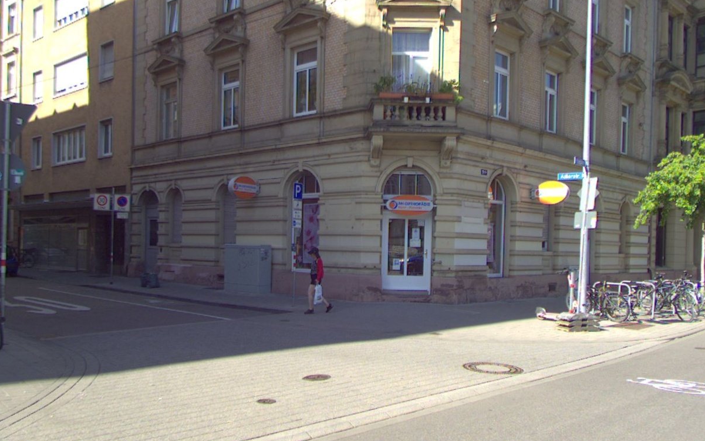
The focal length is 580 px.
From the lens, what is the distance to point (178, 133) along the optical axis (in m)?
21.6

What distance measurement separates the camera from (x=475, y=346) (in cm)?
947

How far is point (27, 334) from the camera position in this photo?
32.5ft

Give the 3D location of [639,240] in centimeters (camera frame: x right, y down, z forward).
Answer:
(1165, 79, 2470)

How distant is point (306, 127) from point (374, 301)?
5537 millimetres

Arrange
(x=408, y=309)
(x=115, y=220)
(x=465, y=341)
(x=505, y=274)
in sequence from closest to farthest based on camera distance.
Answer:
(x=465, y=341) → (x=408, y=309) → (x=505, y=274) → (x=115, y=220)

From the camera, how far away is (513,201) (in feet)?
61.4

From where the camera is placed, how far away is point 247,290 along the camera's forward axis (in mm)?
18100

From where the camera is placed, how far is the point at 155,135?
22627 millimetres

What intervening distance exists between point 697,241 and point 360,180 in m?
19.9

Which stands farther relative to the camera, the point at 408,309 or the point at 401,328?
the point at 408,309

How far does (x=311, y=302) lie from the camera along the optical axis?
1384cm

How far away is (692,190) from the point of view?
19.9 metres

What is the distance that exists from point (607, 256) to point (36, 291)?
66.0 ft

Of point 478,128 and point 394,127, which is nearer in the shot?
point 394,127

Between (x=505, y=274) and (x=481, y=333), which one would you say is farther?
(x=505, y=274)

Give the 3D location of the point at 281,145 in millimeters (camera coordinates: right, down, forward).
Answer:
(-2235, -2234, 18117)

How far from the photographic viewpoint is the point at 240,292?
1800 cm

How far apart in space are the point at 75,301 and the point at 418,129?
10133 mm

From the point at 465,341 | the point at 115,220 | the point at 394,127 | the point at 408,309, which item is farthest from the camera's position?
the point at 115,220

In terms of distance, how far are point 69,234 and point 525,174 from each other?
2019cm

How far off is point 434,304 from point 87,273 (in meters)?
16.5

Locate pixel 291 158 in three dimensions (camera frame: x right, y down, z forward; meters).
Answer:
(-1.90, -1.84, 18.04)
